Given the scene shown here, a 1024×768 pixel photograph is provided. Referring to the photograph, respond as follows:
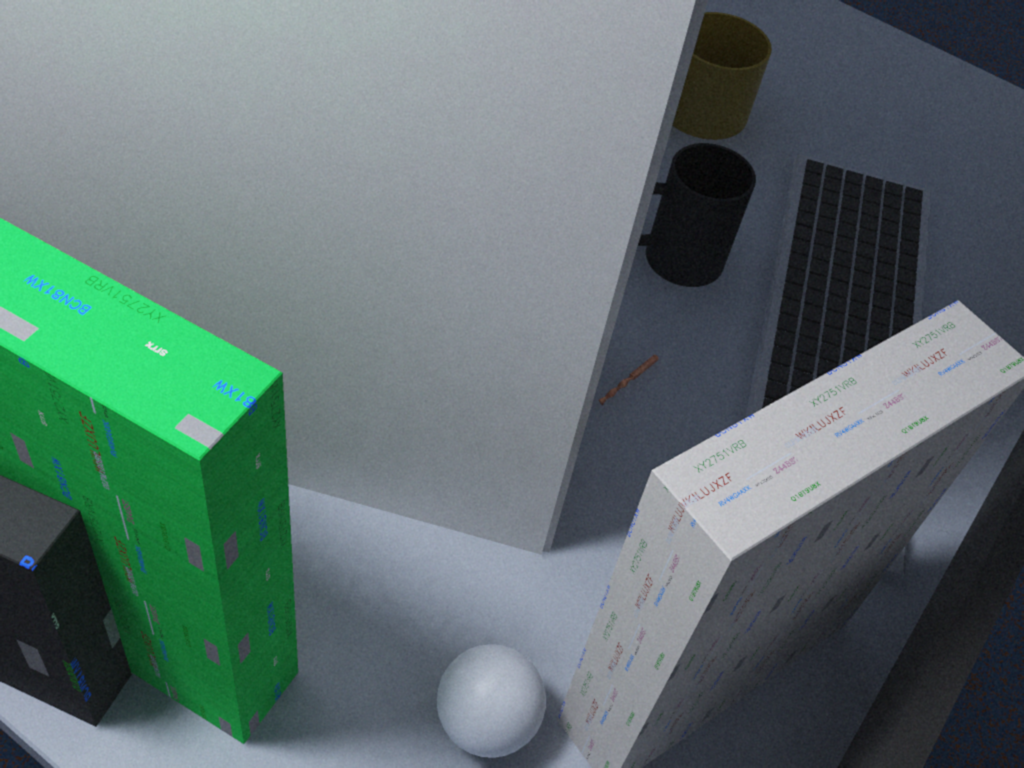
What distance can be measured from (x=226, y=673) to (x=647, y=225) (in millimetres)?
575

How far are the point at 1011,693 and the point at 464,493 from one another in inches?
54.46

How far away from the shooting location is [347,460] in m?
0.789

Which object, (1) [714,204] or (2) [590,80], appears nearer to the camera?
(2) [590,80]

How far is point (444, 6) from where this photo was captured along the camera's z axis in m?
0.503

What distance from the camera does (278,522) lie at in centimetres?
58.6

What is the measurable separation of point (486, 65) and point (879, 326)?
563 mm

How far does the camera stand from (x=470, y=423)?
2.376ft

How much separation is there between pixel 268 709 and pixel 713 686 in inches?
10.74

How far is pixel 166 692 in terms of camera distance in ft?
2.365

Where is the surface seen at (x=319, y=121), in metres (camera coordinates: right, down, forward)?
(-0.094, -0.128, 0.569)

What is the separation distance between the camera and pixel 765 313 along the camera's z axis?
0.987 m

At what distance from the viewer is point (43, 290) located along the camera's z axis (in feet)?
1.696

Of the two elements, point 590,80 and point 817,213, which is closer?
point 590,80

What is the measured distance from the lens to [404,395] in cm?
71.9

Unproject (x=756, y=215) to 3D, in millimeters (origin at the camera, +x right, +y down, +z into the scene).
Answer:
(224, -154, 1068)

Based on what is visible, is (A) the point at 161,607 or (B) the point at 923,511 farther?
(B) the point at 923,511
